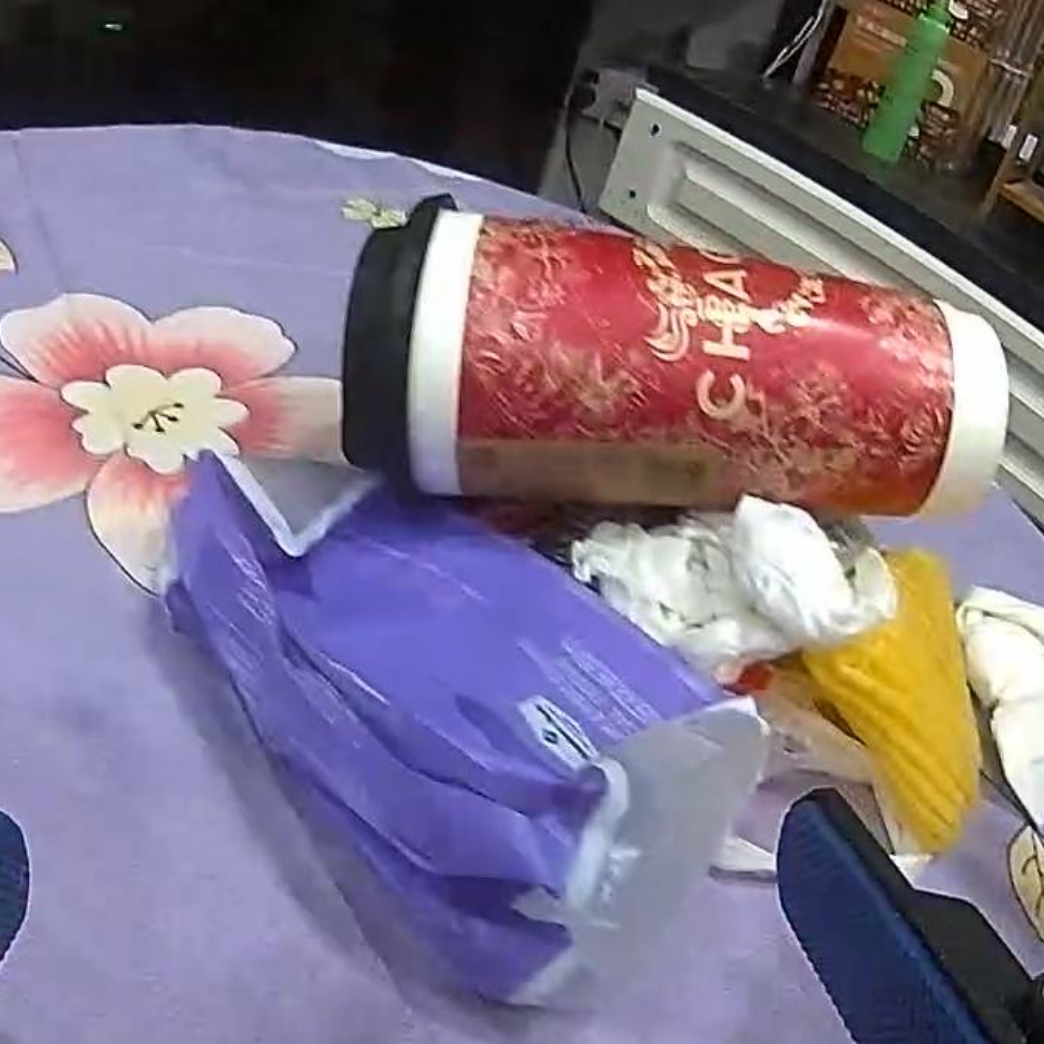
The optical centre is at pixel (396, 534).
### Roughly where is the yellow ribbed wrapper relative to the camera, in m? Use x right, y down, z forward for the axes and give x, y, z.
[0.132, 0.048, 0.222]

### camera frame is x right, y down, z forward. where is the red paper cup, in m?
[0.066, -0.038, 0.224]

